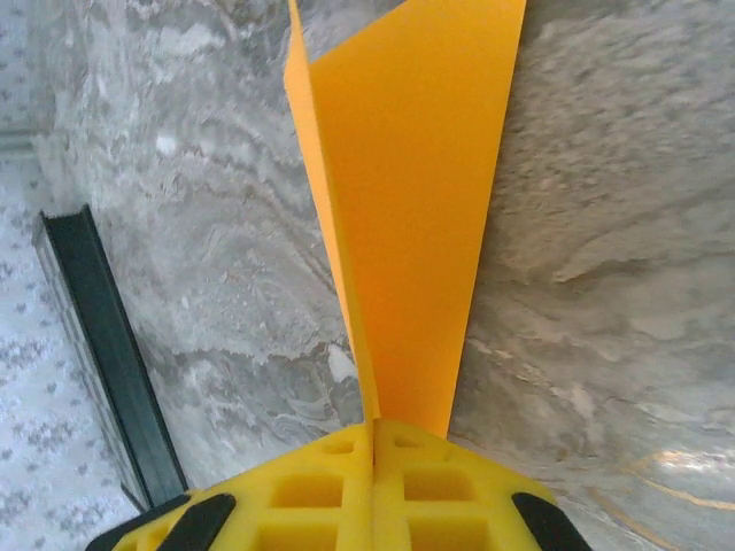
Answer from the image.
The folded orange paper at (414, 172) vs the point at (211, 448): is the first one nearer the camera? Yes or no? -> Yes
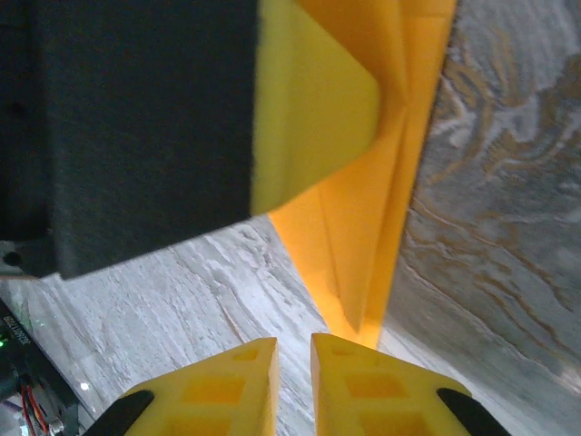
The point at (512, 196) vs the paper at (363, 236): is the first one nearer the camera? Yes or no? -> Yes
